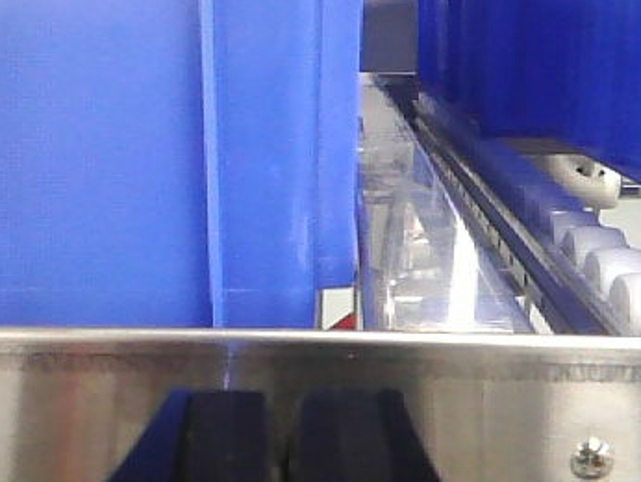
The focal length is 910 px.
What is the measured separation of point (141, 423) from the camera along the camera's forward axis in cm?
22.5

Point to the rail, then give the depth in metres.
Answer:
(625, 434), 0.223 metres

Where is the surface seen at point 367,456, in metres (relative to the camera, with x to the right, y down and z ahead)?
(0.005, 0.022, 0.095)

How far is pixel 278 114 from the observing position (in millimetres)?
231

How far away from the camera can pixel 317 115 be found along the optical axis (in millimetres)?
235

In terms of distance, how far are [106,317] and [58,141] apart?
5.0 centimetres

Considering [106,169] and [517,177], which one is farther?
[517,177]

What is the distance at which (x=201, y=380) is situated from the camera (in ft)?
0.73

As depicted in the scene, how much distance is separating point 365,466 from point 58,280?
0.549 ft

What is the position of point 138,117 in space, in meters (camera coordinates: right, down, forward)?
(-0.046, -0.031, 0.227)

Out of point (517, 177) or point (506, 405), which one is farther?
point (517, 177)

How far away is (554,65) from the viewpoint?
634mm

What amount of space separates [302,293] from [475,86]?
1.534 ft

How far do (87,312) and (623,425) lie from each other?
0.14 m

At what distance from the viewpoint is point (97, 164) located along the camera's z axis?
0.758 feet

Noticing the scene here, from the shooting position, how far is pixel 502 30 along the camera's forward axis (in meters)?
0.67

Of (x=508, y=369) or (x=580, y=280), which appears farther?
(x=580, y=280)

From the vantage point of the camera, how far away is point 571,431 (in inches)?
8.83
